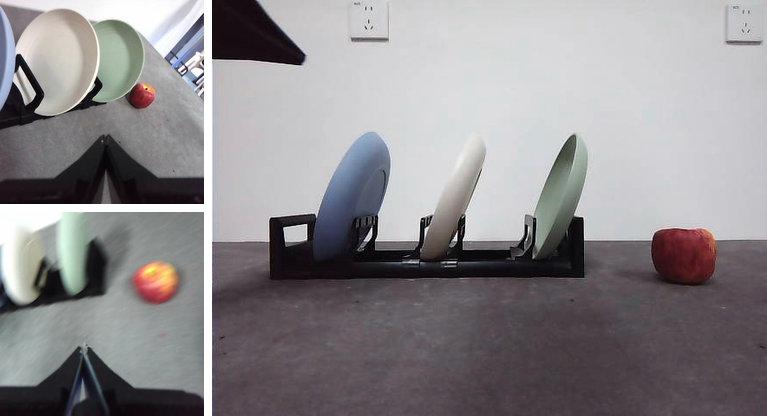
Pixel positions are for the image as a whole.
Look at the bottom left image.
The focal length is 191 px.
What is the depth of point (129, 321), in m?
0.389
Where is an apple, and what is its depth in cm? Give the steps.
Pixel: (155, 282)
Edge pixels: (147, 263), (166, 301)
Size in the image = sqrt((166 - 147)^2 + (301 - 263)^2) = 42 px
True size: about 7.9 cm
Depth = focal length * true size / size in the image = 191 * 7.9 / 42 = 35.9 cm
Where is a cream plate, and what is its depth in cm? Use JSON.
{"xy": [21, 272], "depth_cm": 43.2}
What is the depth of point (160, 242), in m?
0.457
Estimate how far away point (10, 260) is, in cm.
40.7
